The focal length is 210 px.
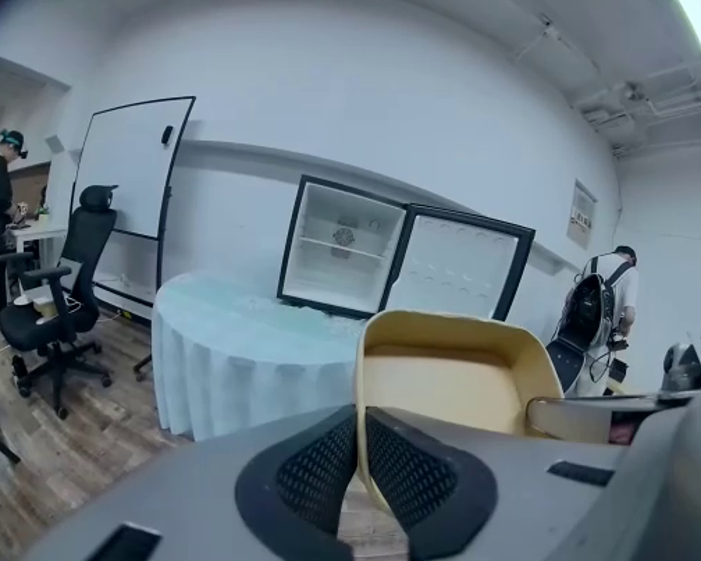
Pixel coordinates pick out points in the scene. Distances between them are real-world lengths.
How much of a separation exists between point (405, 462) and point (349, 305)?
0.79 metres

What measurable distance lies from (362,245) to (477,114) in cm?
129.8

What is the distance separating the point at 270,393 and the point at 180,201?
1.53 meters

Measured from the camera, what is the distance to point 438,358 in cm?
15.0

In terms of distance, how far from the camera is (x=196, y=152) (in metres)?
1.18

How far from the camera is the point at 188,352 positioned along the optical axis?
17.28 inches

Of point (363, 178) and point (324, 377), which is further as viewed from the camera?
point (363, 178)

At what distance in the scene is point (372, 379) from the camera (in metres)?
0.14

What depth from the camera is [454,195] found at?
1.22m

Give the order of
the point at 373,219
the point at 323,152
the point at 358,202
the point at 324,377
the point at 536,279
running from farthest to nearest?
the point at 536,279 > the point at 323,152 > the point at 373,219 > the point at 358,202 > the point at 324,377

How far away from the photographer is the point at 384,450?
0.255 ft

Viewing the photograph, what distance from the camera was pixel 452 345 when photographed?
15.7 cm

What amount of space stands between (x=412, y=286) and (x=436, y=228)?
8.36 inches

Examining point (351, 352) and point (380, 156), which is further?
point (380, 156)

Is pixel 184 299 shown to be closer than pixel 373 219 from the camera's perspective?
Yes

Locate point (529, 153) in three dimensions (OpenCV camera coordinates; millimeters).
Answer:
(1327, -1003, 1162)

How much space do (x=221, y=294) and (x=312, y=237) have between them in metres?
0.45

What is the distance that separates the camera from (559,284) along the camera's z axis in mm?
1387

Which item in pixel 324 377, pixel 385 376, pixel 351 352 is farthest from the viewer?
pixel 351 352

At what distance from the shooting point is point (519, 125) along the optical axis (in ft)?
3.66

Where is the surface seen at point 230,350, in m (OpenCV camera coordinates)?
(-0.287, 0.160, 0.448)

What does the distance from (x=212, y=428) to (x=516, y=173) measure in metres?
2.14

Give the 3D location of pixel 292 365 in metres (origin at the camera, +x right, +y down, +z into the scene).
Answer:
(-0.138, 0.197, 0.462)
